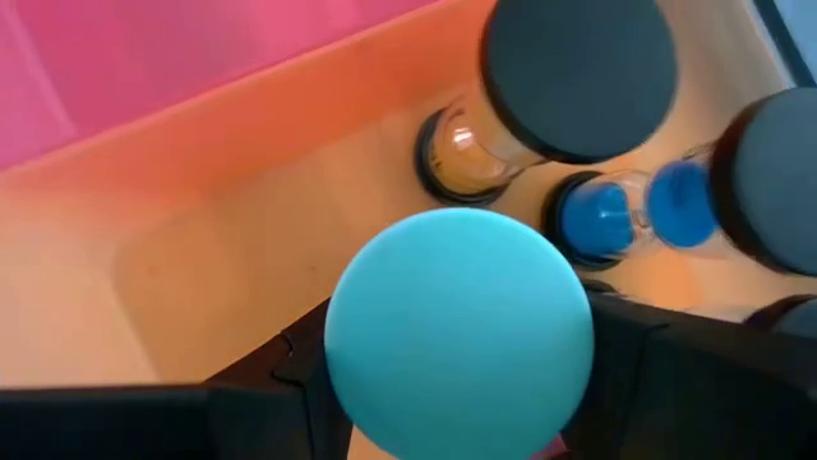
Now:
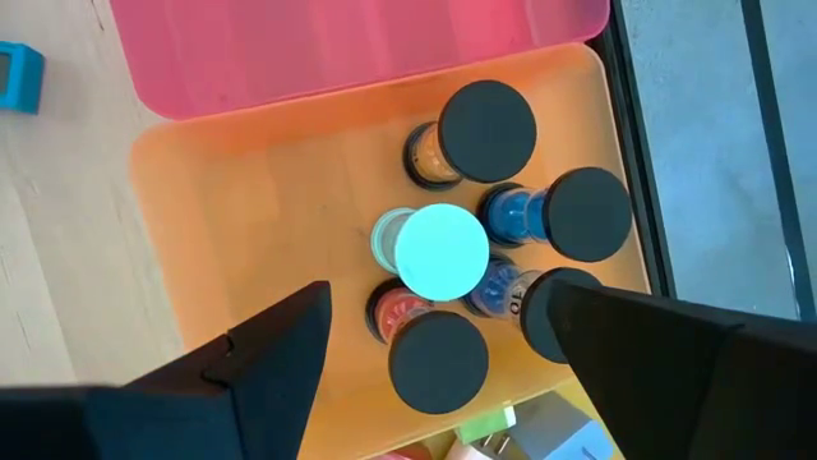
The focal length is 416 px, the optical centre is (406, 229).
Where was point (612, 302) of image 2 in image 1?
on the gripper
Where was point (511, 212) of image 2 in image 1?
[602, 215]
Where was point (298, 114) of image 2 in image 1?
[229, 125]
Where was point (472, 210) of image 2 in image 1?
[535, 224]
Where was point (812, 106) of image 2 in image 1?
out of view
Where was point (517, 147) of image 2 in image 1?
[648, 77]
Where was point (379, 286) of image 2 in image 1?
hidden
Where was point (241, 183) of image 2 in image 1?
[179, 257]
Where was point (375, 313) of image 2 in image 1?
hidden
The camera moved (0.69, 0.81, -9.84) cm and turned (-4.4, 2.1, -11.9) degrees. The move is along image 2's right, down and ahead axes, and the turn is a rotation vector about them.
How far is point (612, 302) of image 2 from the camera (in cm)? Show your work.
Match in image 1: it moves with the camera, so can't triangulate
Depth ≈ 8.2 cm
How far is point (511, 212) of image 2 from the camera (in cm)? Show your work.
Match in image 1: (602, 215)
Lens distortion: small
Corrected for the turn = (602, 215) rotated by (4.4, -2.1, 11.9) degrees = (586, 222)
Shift in x = 586 - 511 = 75 px
Pixels from centre = 586 - 406 = 180 px
Depth = (focal length · move right - pixels from centre · move ahead) / shift = (416 · 0.69 - 180 · (-9.84)) / 75 = (287.04 - (-1771.2)) / 75 = 2058.24 / 75 = 27.4 cm
